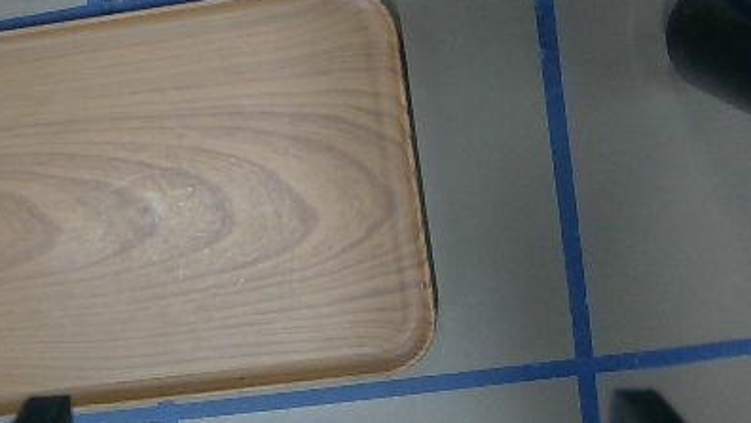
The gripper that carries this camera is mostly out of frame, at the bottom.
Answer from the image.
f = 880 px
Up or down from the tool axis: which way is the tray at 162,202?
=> Down.
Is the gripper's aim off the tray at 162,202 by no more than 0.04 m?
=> No.
